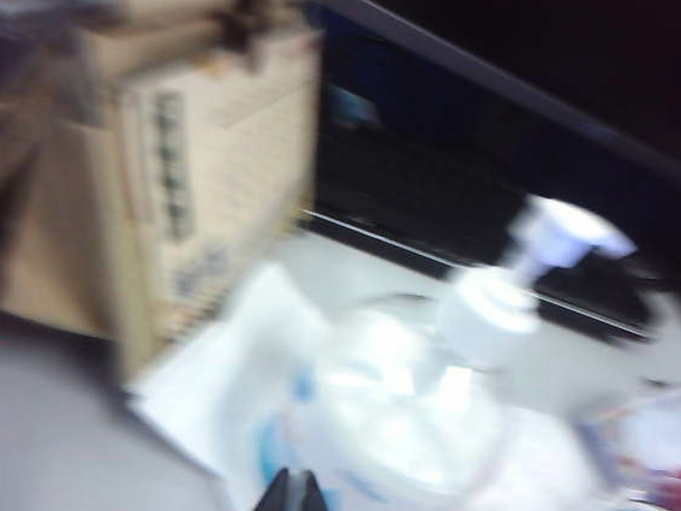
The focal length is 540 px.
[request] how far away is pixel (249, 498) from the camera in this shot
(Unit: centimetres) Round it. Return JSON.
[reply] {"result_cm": 23}
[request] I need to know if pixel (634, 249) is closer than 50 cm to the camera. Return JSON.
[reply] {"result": false}
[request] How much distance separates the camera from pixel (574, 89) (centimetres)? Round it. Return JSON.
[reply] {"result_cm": 44}
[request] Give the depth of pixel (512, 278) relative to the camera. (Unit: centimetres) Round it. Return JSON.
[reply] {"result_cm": 18}
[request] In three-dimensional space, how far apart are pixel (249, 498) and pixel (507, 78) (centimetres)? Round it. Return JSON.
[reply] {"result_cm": 35}
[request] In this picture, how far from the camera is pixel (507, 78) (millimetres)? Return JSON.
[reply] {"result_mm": 418}
